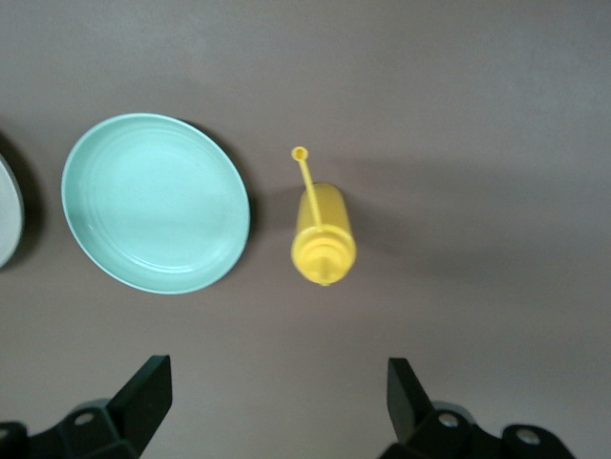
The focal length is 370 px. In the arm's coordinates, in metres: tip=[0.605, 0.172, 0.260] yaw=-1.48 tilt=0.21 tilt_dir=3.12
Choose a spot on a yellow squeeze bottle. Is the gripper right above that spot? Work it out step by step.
Yellow squeeze bottle: at (323, 252)
Where the gripper would land: (295, 260)
Offset right in the picture ≈ 0.021 m
Offset up in the picture ≈ 0.008 m
Picture right, in the arm's axes = (cos(yaw), sin(yaw)) = (cos(-1.48), sin(-1.48)) = (0.091, -0.996)
Picture up, in the arm's axes = (-sin(yaw), cos(yaw)) = (0.996, 0.091)
Move = offset right * picture right + offset up * picture up = 0.021 * (0.091, -0.996) + 0.008 * (0.996, 0.091) = (0.010, -0.020) m
Goal = tip + move = (0.605, 0.172) + (0.010, -0.020) = (0.615, 0.152) m
Distance to move = sqrt(0.010^2 + (-0.020)^2) = 0.022 m
Lined up (within 0.02 m)? 0.022 >= 0.02, so no
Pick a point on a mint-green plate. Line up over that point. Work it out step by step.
Mint-green plate: at (156, 200)
Where the gripper would land: (295, 260)
Offset right in the picture ≈ -0.159 m
Offset up in the picture ≈ 0.014 m
Picture right, in the arm's axes = (cos(yaw), sin(yaw)) = (cos(-1.48), sin(-1.48)) = (0.091, -0.996)
Picture up, in the arm's axes = (-sin(yaw), cos(yaw)) = (0.996, 0.091)
Move = offset right * picture right + offset up * picture up = -0.159 * (0.091, -0.996) + 0.014 * (0.996, 0.091) = (-0.001, 0.160) m
Goal = tip + move = (0.605, 0.172) + (-0.001, 0.160) = (0.604, 0.332) m
Distance to move = sqrt((-0.001)^2 + 0.160^2) = 0.160 m
Lined up before moving (within 0.02 m)? 0.160 >= 0.02, so no
